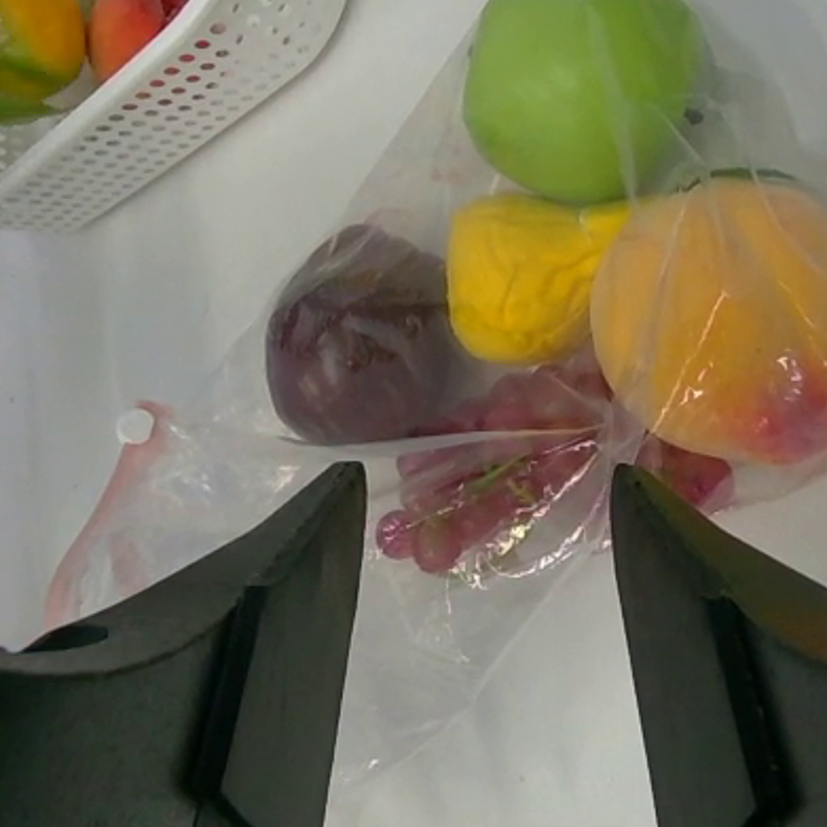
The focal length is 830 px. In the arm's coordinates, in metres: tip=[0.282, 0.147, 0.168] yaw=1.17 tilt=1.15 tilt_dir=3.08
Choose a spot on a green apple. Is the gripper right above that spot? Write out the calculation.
Green apple: pixel (586, 49)
Going straight down, the gripper lands at: (757, 494)
Offset right in the picture ≈ -0.021 m
Offset up in the picture ≈ 0.130 m
Picture right, in the arm's axes = (cos(yaw), sin(yaw)) = (cos(1.17), sin(1.17)) = (0.390, 0.921)
Picture up, in the arm's axes = (-sin(yaw), cos(yaw)) = (-0.921, 0.390)
Move = offset right × picture right + offset up × picture up = -0.021 × (0.390, 0.921) + 0.130 × (-0.921, 0.390) = (-0.128, 0.031) m
Goal = tip + move = (0.282, 0.147) + (-0.128, 0.031) = (0.154, 0.178) m
Length of the move = √((-0.128)² + 0.031²) = 0.132 m
Lined up (within 0.02 m)? 0.132 ≥ 0.02, so no
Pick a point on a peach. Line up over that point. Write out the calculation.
Peach: pixel (132, 9)
Going straight down, the gripper lands at: (757, 494)
Offset right in the picture ≈ -0.290 m
Offset up in the picture ≈ 0.253 m
Picture right, in the arm's axes = (cos(yaw), sin(yaw)) = (cos(1.17), sin(1.17)) = (0.390, 0.921)
Picture up, in the arm's axes = (-sin(yaw), cos(yaw)) = (-0.921, 0.390)
Move = offset right × picture right + offset up × picture up = -0.290 × (0.390, 0.921) + 0.253 × (-0.921, 0.390) = (-0.346, -0.168) m
Goal = tip + move = (0.282, 0.147) + (-0.346, -0.168) = (-0.064, -0.021) m
Length of the move = √((-0.346)² + (-0.168)²) = 0.385 m
Lined up to begin with (within 0.02 m)? 0.385 ≥ 0.02, so no
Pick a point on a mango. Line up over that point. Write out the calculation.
Mango: pixel (5, 17)
Going straight down, the gripper lands at: (757, 494)
Offset right in the picture ≈ -0.313 m
Offset up in the picture ≈ 0.232 m
Picture right, in the arm's axes = (cos(yaw), sin(yaw)) = (cos(1.17), sin(1.17)) = (0.390, 0.921)
Picture up, in the arm's axes = (-sin(yaw), cos(yaw)) = (-0.921, 0.390)
Move = offset right × picture right + offset up × picture up = -0.313 × (0.390, 0.921) + 0.232 × (-0.921, 0.390) = (-0.336, -0.198) m
Goal = tip + move = (0.282, 0.147) + (-0.336, -0.198) = (-0.054, -0.051) m
Length of the move = √((-0.336)² + (-0.198)²) = 0.390 m
Lined up to begin with (within 0.02 m)? 0.390 ≥ 0.02, so no
